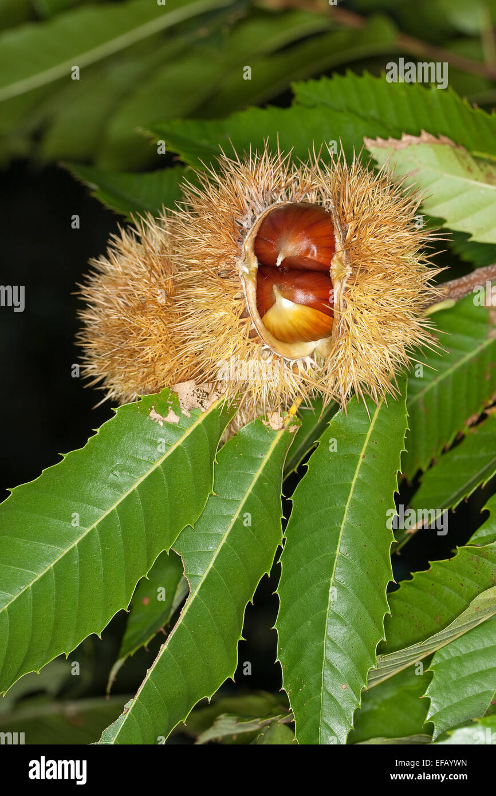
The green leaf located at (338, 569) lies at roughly twenty-six centimetres from the camera.
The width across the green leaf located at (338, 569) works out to three centimetres.
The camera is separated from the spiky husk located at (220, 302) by twenty-six centimetres.
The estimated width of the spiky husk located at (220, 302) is eight centimetres.
